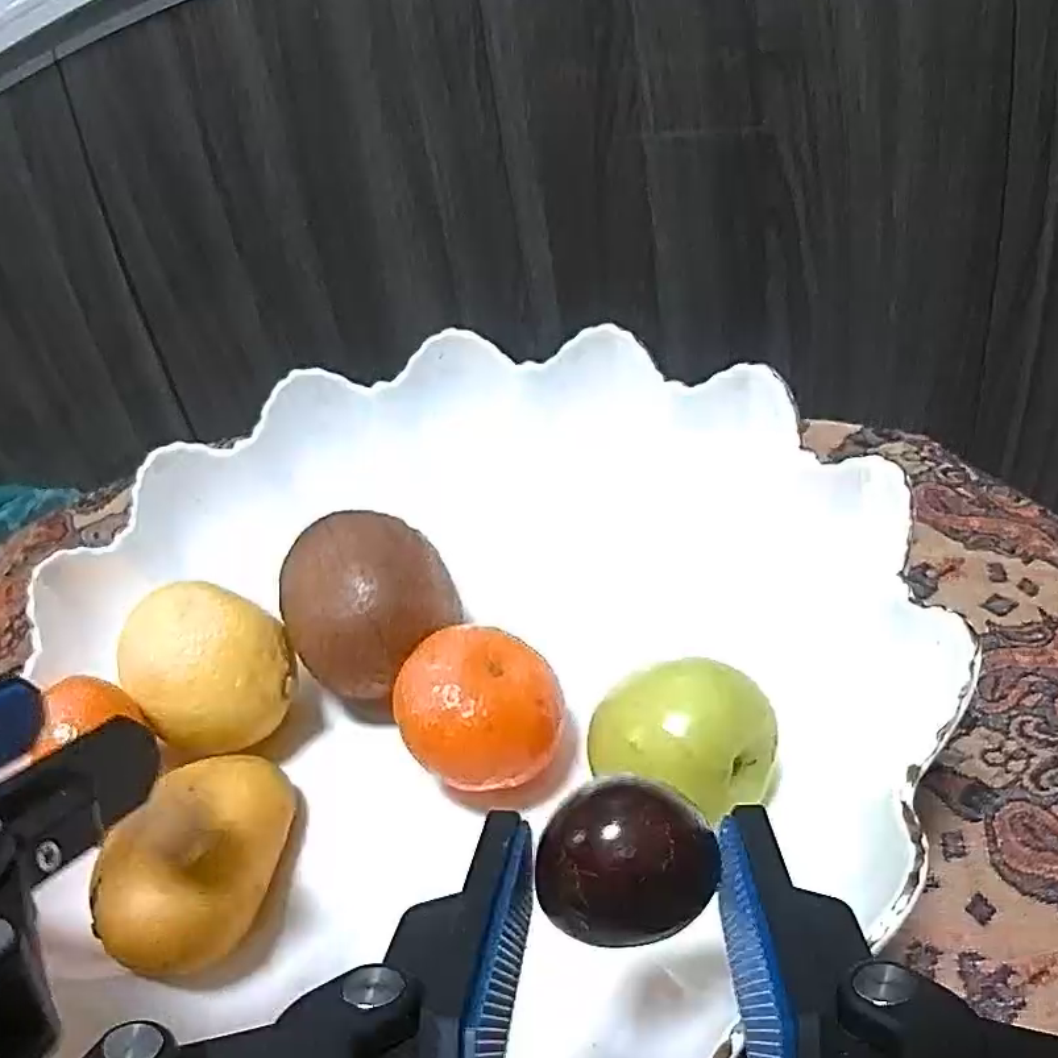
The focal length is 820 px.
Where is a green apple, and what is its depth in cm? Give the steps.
Position in the image: (687, 725)
Edge pixels: (605, 697), (774, 767)
Apparent size = sqrt((774 - 605)^2 + (767 - 697)^2) = 183 px
Physical size: about 4.5 cm
Distance from the camera = focal length * physical size / apparent size = 820 * 4.5 / 183 = 20.2 cm
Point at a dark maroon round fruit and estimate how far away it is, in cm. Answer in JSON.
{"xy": [627, 862], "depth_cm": 10.8}
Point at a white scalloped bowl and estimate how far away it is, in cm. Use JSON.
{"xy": [621, 517], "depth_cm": 28.6}
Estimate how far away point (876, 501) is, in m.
0.216
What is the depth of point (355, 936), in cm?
20.5
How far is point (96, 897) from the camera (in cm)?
16.8
